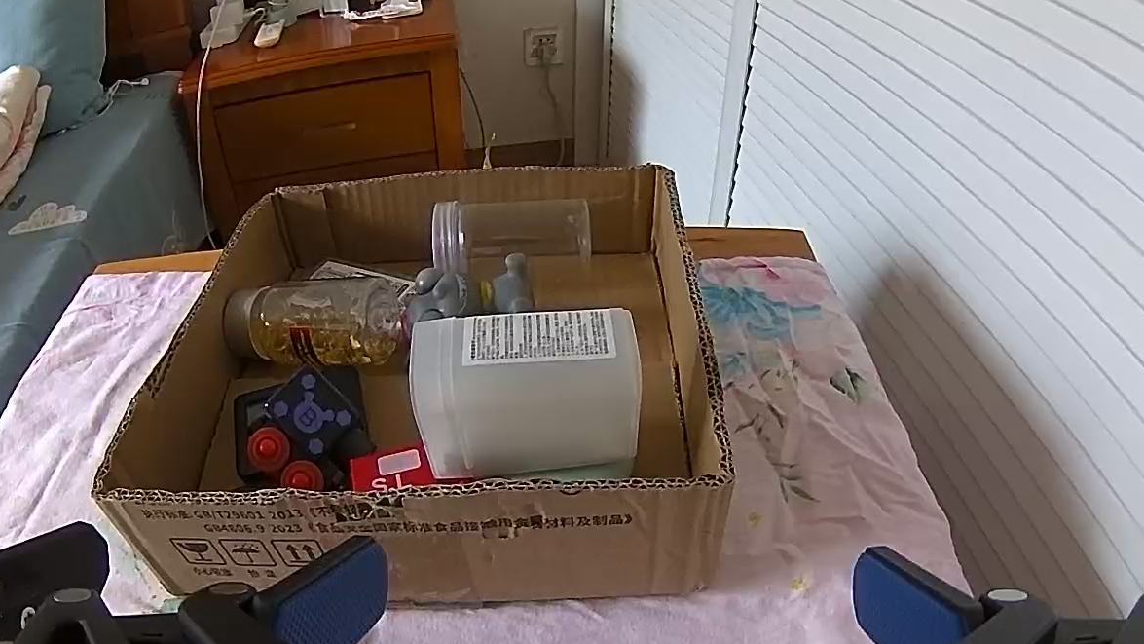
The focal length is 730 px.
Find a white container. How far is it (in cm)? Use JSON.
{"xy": [541, 391], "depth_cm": 25.8}
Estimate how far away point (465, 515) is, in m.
0.244
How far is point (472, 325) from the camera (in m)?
0.263
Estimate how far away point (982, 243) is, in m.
0.446
